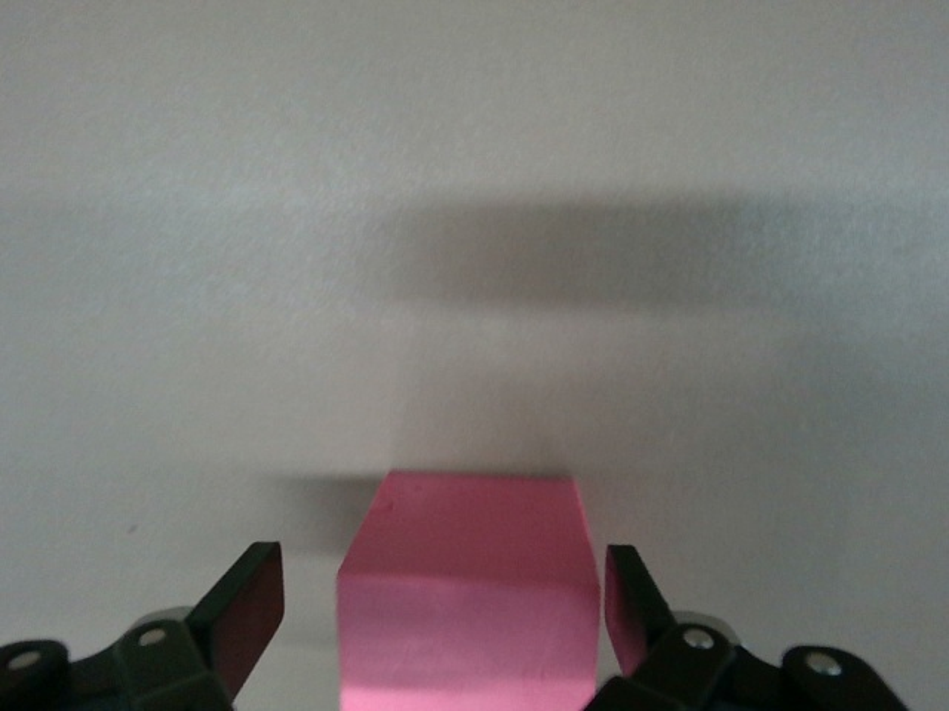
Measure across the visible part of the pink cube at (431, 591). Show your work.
Real size ≈ 5.8 cm
Opposite edges: (337, 591), (598, 591)
Apparent size = 598 - 337 = 261 px
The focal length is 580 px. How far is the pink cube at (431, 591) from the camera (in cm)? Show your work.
Depth = focal length × real size / apparent size = 580 × 5.8 / 261 = 12.9 cm
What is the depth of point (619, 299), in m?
0.169
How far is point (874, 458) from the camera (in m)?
0.176
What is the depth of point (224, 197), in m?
0.167
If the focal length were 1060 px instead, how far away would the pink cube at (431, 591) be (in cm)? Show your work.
Depth = focal length × real size / apparent size = 1060 × 5.8 / 261 = 23.6 cm
